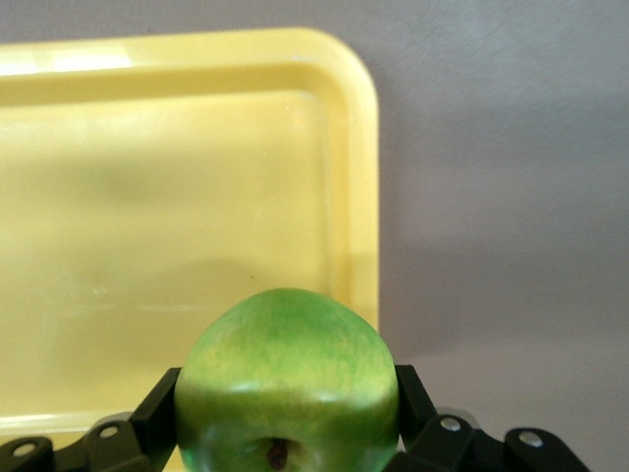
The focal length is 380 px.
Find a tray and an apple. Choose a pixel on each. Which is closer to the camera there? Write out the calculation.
Tray: at (148, 197), depth ≈ 20.4 cm
Apple: at (287, 388), depth ≈ 11.3 cm
Comparison: 11.3 < 20.4
Answer: apple
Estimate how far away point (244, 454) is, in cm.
11.9
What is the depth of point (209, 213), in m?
0.207
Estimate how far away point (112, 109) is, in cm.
18.8
